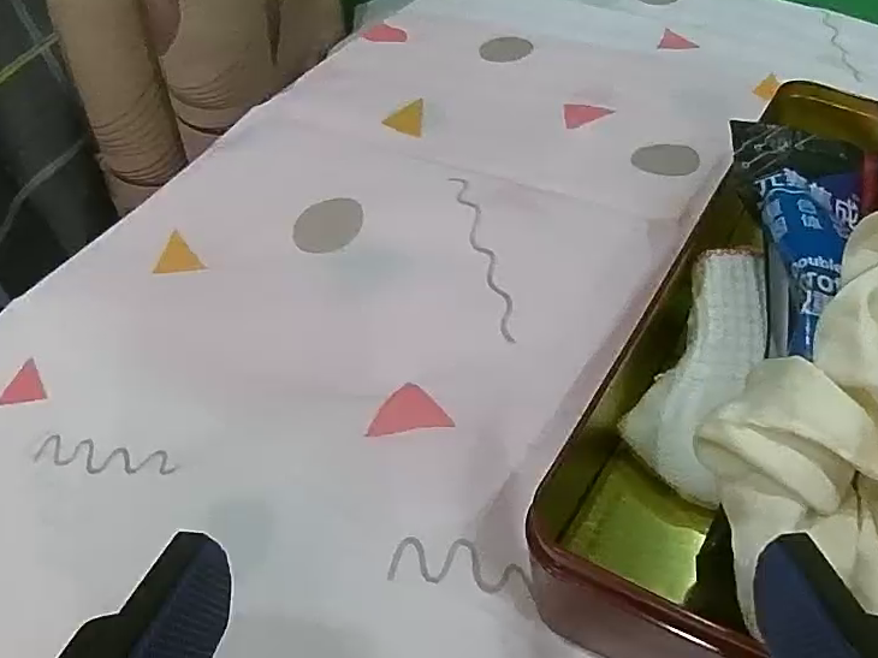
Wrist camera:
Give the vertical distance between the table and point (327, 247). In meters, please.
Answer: Its height is 0.000 m.
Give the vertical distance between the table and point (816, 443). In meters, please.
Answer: It's 0.085 m up.
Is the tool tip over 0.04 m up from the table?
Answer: Yes
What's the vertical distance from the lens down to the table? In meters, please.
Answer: The camera is at 0.201 m.
